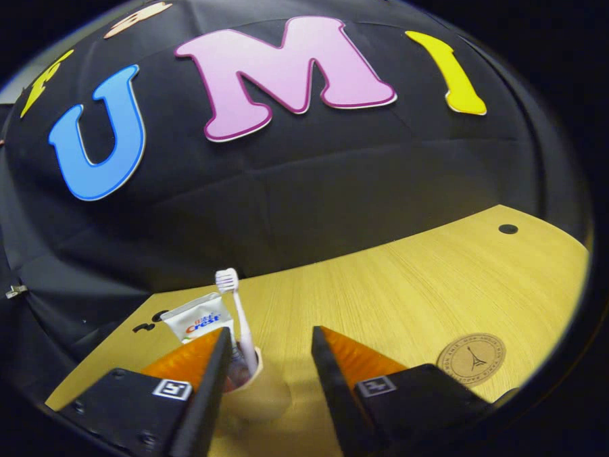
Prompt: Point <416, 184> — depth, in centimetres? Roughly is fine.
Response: 42 centimetres.

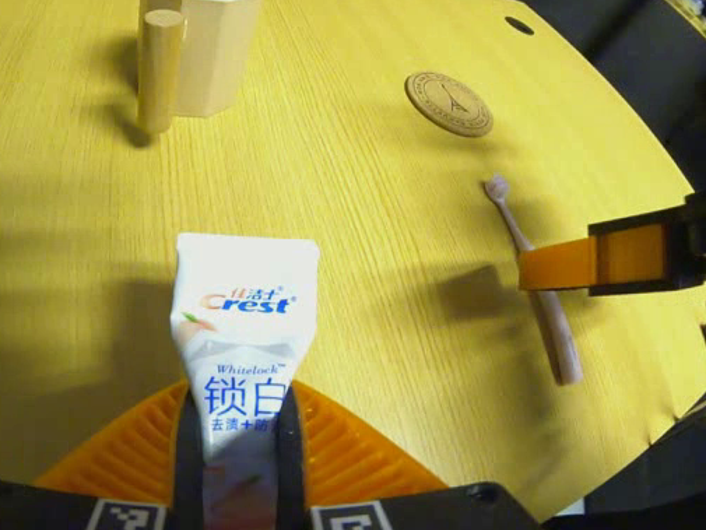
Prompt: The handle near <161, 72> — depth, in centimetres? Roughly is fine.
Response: 19 centimetres.

